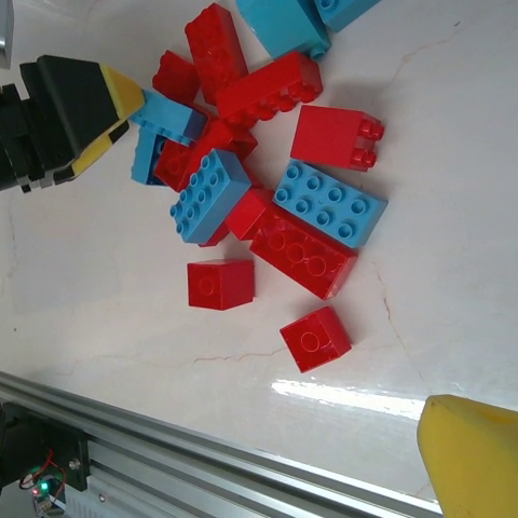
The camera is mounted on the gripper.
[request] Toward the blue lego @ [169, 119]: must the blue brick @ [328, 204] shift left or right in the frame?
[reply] left
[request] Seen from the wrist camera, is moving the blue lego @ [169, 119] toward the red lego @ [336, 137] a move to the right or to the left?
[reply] right
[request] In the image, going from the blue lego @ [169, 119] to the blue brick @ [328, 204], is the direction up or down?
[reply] down
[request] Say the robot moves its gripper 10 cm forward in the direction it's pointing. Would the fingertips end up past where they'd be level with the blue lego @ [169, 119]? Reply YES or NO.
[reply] NO
